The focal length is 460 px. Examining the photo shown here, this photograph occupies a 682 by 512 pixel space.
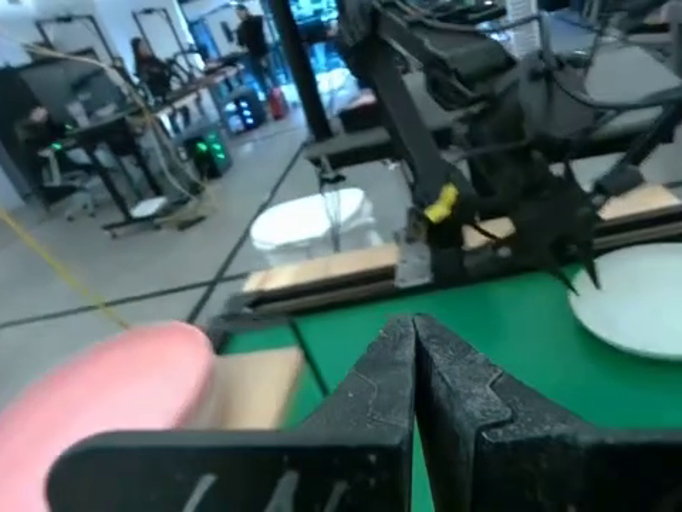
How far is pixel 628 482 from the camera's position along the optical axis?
1.30 inches

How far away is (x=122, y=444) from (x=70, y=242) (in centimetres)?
492.9

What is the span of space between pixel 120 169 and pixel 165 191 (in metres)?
0.42

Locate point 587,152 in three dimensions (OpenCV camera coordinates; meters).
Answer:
(0.461, -0.193, 0.830)

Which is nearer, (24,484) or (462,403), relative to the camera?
(462,403)

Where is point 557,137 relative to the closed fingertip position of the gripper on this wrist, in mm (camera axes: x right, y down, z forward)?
(166, -120, 268)

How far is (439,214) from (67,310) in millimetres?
3166

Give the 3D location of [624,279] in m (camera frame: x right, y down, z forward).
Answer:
(0.350, 0.029, 0.542)

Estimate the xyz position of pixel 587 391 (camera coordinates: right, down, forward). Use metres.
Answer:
(0.246, 0.136, 0.441)

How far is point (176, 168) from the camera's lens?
4.25 m

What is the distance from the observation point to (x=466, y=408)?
2.45 inches

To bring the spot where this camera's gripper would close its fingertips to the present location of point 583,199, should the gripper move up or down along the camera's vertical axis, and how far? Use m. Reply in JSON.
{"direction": "up", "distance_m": 0.074}

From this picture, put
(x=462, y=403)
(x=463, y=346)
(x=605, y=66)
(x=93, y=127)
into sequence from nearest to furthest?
(x=462, y=403), (x=463, y=346), (x=605, y=66), (x=93, y=127)

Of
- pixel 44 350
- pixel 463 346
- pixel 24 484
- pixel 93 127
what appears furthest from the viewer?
pixel 93 127

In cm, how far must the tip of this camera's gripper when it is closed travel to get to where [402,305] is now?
56.2

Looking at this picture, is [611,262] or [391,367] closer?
[391,367]

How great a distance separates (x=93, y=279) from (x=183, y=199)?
1.01 m

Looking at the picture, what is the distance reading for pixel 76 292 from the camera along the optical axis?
331.2 cm

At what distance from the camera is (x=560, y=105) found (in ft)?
1.22

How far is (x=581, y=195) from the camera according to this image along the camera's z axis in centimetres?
42.2

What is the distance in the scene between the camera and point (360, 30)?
23.37 inches

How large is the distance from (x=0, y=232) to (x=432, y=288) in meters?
6.16

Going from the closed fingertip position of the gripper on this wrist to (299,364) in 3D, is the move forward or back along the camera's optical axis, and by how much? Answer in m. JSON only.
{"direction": "forward", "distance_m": 0.289}

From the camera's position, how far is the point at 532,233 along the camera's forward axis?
442mm

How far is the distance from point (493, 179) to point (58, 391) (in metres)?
0.44

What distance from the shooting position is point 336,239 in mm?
1399
